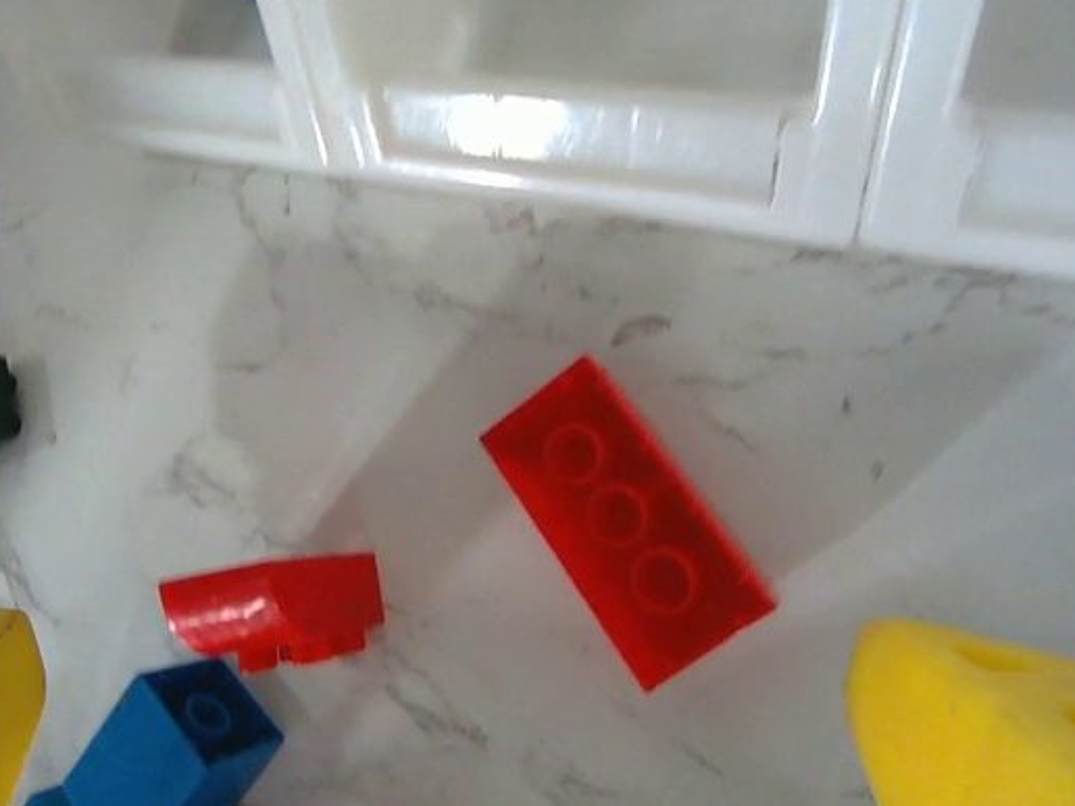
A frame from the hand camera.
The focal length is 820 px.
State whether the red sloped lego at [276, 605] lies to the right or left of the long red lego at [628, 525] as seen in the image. left
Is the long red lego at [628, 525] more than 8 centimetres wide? no
